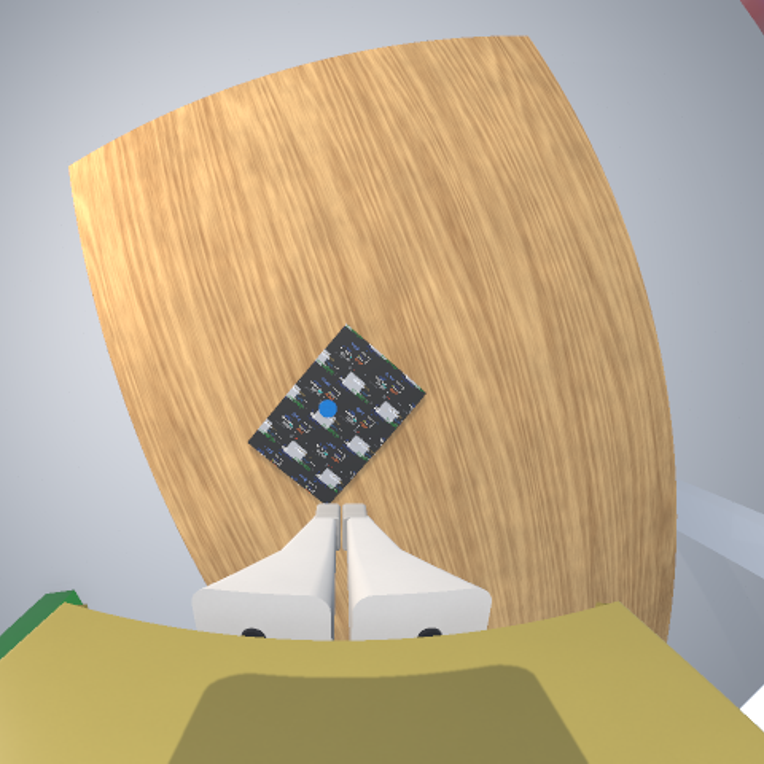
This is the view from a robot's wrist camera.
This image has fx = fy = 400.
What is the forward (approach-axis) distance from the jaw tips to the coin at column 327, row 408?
11.2 in
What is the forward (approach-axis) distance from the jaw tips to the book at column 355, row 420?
11.3 in
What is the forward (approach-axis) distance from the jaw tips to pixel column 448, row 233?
11.7 in
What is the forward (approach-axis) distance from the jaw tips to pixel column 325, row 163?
11.5 in
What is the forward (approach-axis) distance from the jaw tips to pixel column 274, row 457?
11.2 in
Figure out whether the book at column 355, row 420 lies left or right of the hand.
right
